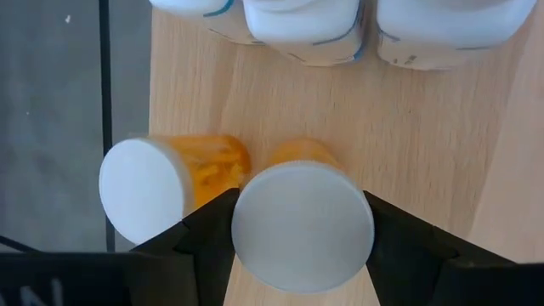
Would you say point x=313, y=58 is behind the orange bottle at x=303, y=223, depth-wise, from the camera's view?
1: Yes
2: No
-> 1
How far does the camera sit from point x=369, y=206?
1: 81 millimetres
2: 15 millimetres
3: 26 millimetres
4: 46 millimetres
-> 1
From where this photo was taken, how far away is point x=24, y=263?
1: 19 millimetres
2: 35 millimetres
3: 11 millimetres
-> 2
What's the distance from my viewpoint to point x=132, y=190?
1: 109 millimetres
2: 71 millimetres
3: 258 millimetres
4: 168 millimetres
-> 1
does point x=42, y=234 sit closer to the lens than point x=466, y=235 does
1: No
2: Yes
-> 1
